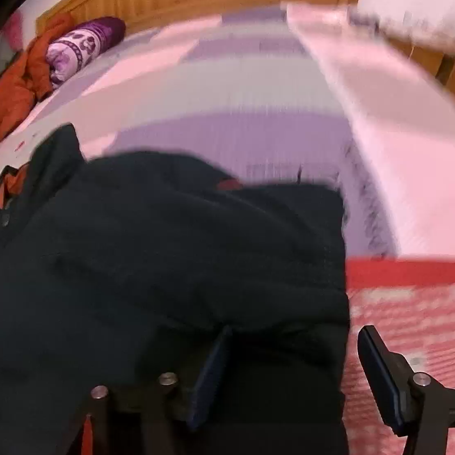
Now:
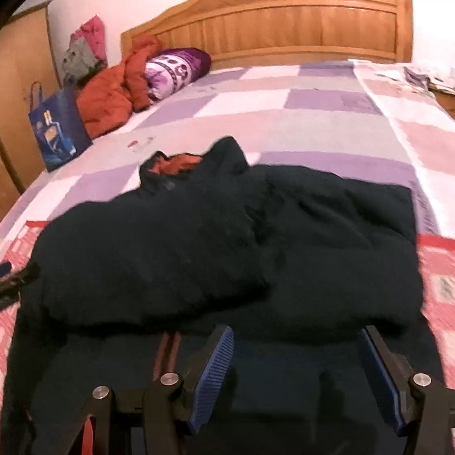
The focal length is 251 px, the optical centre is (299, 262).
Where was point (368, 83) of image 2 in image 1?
[300, 23]
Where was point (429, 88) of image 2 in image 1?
[378, 32]
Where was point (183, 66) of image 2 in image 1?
[89, 38]
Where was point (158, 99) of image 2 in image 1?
[61, 81]
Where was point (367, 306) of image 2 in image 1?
out of view
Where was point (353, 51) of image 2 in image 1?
out of view
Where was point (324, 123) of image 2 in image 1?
[221, 73]
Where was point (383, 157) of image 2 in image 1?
[299, 109]
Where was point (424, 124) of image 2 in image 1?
[369, 67]
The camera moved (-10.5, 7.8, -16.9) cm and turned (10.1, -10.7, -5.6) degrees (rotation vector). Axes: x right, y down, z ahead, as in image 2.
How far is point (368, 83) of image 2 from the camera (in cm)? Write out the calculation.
Same point in image 1: (300, 23)
Lens distortion: too large to triangulate
Depth by eye ~ 94.6 cm
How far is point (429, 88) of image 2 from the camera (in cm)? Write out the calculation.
Same point in image 1: (378, 32)
Lens distortion: too large to triangulate
Depth by eye ~ 99.8 cm
